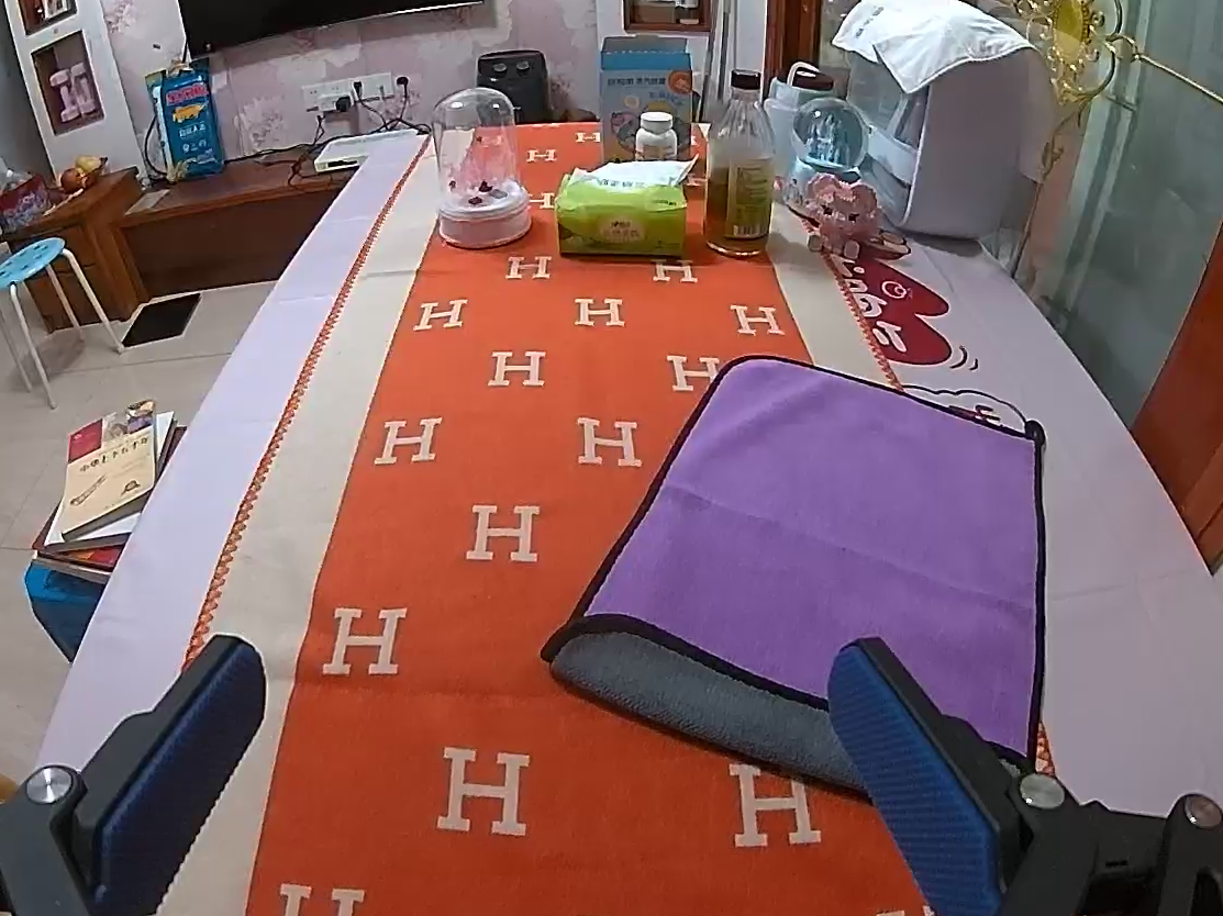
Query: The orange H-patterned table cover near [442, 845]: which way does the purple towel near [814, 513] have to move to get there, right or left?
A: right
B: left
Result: B
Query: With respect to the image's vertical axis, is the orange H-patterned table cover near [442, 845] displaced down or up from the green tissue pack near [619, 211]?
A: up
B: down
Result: B
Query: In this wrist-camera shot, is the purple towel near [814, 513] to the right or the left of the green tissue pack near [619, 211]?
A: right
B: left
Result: A
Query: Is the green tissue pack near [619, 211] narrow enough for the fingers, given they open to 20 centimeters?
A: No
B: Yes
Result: B
